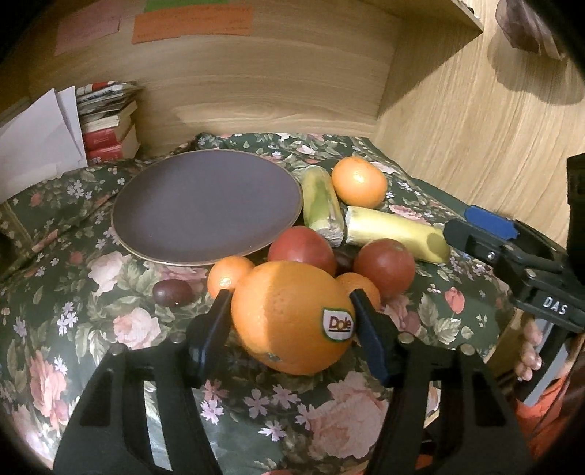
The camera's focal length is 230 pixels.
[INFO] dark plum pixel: column 172, row 292
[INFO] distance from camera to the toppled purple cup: No toppled purple cup in view
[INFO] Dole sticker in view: Yes
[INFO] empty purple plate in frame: Yes
